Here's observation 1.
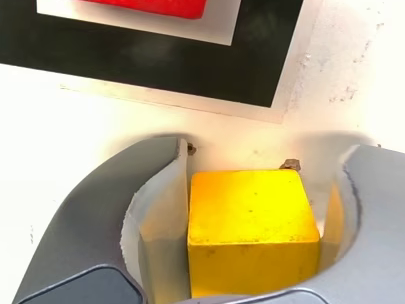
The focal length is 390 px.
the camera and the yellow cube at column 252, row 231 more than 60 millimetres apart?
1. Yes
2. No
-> 1. Yes
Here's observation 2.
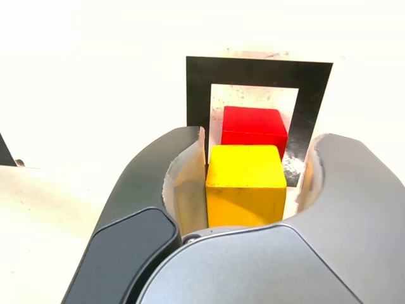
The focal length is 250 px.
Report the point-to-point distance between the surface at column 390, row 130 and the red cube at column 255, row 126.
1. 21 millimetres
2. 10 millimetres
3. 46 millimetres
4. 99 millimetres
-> 4. 99 millimetres
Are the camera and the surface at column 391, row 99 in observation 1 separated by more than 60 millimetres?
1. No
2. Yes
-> 2. Yes
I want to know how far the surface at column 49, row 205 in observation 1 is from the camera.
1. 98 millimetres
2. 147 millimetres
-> 2. 147 millimetres
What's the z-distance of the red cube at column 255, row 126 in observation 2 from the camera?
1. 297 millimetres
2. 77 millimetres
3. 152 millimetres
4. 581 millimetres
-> 3. 152 millimetres
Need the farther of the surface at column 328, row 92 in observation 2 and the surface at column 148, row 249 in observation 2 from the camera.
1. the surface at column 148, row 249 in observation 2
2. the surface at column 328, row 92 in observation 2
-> 2. the surface at column 328, row 92 in observation 2
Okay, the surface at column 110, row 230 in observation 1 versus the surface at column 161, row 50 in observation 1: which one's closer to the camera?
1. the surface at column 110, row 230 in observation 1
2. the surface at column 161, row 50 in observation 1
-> 1. the surface at column 110, row 230 in observation 1
